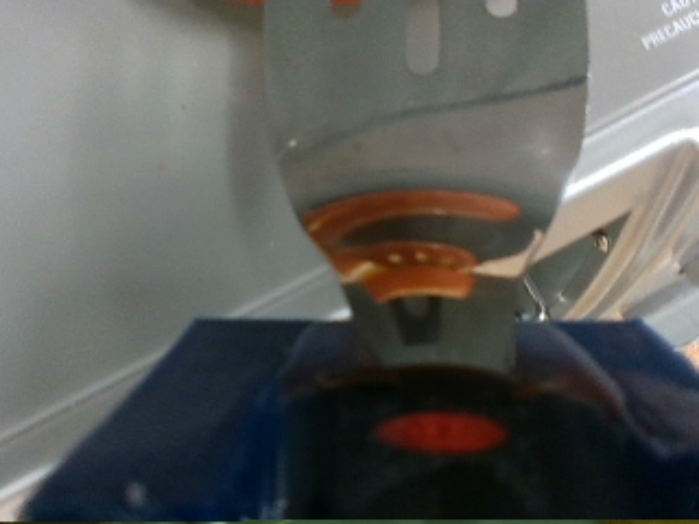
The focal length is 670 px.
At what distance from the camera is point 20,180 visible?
13.4 centimetres

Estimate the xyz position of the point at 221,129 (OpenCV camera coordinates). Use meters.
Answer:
(-0.028, -0.026, 0.135)

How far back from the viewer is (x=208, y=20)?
0.139 meters

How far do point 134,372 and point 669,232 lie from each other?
0.134 meters

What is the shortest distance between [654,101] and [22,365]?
0.132m

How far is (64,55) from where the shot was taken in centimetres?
13.8

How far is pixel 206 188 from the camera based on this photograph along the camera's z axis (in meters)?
0.133

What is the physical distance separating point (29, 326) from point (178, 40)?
2.53 inches

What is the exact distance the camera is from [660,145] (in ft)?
0.437

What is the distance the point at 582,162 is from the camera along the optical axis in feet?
0.433

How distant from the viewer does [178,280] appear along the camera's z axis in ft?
0.427

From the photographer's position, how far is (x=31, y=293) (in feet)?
0.426

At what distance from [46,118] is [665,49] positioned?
124 millimetres

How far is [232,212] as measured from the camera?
132mm

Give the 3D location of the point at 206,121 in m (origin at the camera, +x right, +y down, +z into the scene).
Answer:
(-0.031, -0.028, 0.135)

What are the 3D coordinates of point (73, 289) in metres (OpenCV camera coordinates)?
(-0.056, 0.006, 0.130)

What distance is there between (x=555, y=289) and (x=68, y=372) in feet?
0.525

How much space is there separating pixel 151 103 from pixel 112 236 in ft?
0.093
